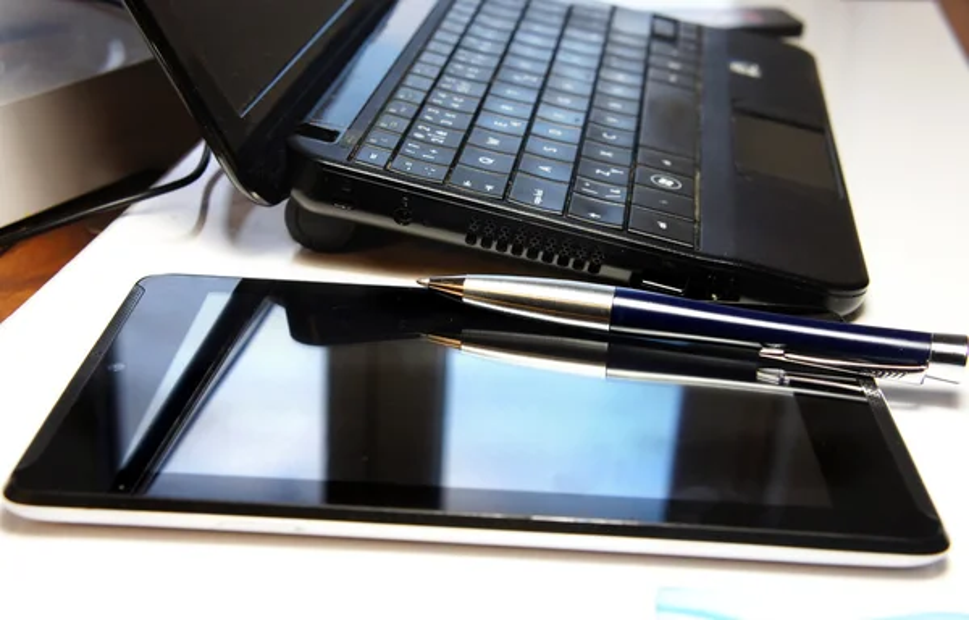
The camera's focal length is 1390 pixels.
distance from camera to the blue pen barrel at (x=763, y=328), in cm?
approximately 32.2 cm
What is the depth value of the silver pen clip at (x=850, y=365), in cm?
approximately 32.0 cm
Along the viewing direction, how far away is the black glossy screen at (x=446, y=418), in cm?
approximately 29.8 cm
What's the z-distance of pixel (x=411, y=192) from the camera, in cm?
approximately 33.3 cm
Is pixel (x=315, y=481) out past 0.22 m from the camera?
yes
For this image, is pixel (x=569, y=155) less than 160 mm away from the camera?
no
